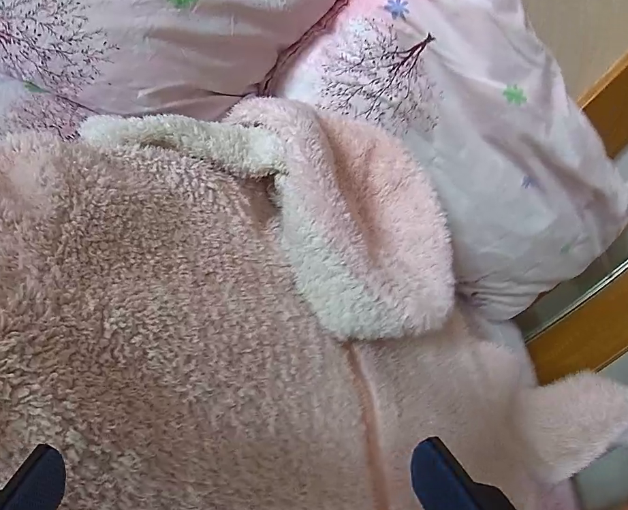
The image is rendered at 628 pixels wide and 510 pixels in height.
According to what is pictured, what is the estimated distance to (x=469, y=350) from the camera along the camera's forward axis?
1.359 feet

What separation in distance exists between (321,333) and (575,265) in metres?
0.466

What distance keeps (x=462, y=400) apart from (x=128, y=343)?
0.297 metres

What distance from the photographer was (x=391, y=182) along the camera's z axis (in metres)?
0.356

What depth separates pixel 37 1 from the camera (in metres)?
0.212

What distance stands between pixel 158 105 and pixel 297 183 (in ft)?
0.427

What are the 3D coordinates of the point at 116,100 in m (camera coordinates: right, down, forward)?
(-0.142, -0.124, 0.281)

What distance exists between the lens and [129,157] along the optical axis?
236 mm

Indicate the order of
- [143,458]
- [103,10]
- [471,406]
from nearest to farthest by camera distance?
[143,458], [103,10], [471,406]

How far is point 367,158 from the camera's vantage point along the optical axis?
1.170ft

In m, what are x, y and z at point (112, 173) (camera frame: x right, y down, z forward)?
(-0.106, -0.047, 0.206)

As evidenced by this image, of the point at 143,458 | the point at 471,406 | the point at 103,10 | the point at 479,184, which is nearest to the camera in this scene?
the point at 143,458

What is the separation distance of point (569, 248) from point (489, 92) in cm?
25.7

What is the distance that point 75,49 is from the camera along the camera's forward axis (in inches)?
9.56

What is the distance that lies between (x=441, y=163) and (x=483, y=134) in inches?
2.13

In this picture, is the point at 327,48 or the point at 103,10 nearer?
the point at 103,10

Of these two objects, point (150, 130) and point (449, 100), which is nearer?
point (150, 130)

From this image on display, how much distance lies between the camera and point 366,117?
1.226ft

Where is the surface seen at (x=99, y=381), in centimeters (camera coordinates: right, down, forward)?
(-7.3, 4.2, 12.6)

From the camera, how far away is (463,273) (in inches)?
19.71

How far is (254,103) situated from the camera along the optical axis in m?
0.310

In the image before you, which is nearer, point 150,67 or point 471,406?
point 150,67

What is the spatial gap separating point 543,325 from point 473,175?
5.032ft
